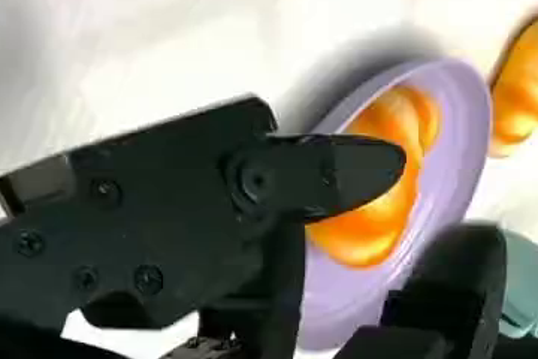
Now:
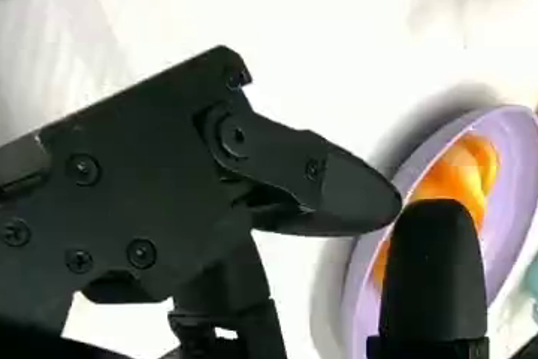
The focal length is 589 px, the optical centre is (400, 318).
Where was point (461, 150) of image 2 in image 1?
[400, 95]
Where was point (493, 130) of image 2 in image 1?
[437, 84]
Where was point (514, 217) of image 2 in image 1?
[454, 189]
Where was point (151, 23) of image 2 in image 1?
out of view
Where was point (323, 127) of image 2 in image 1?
[248, 38]
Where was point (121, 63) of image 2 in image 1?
out of view
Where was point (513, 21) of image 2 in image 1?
out of view
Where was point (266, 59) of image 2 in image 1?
out of view
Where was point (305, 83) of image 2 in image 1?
out of view
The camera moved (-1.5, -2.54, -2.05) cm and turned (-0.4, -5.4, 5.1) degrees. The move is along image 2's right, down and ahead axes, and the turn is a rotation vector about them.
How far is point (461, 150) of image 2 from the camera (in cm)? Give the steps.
Match in image 1: (400, 95)
Lens distortion: small
Without the rotation = (400, 95) rotated by (0.4, 5.4, -5.1) degrees = (436, 88)
Shift in y = 88 - 150 = -62 px
Pixels from centre = 88 - 318 = -230 px
Depth = (focal length · move down - pixels from centre · move ahead) / shift = (589 · (-2.54) - (-230) · (-2.05)) / (-62) = (-1496.06 - 471.5) / (-62) = -1967.56 / (-62) = 31.7 cm
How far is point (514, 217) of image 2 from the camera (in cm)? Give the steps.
Match in image 1: (454, 189)
Lens distortion: small
Without the rotation = (454, 189) rotated by (0.4, 5.4, -5.1) degrees = (499, 176)
Shift in y = 176 - 217 = -41 px
Pixels from centre = 176 - 318 = -142 px
Depth = (focal length · move down - pixels from centre · move ahead) / shift = (589 · (-2.54) - (-142) · (-2.05)) / (-41) = (-1496.06 - 291.1) / (-41) = -1787.16 / (-41) = 43.6 cm
